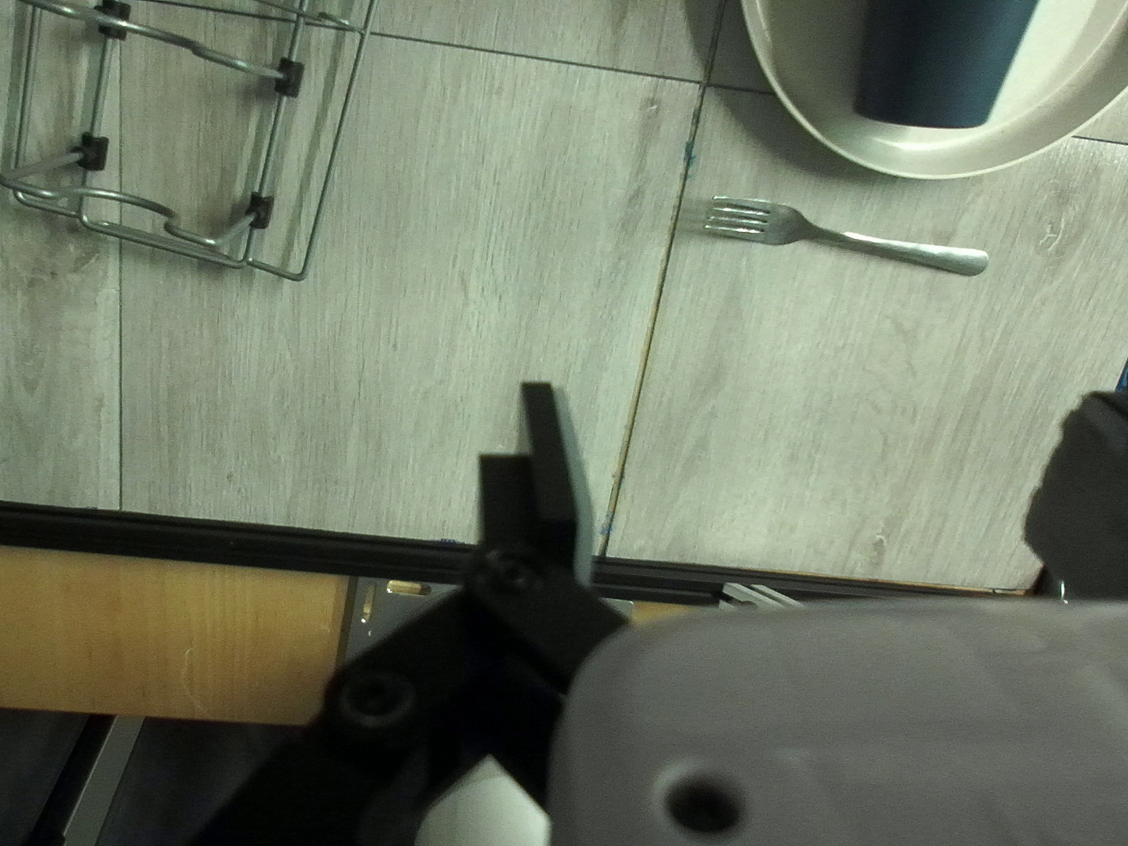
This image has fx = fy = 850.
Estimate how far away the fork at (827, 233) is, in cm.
51.8
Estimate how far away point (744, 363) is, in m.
0.516
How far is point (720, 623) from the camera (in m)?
0.080
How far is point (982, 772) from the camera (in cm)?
6.6
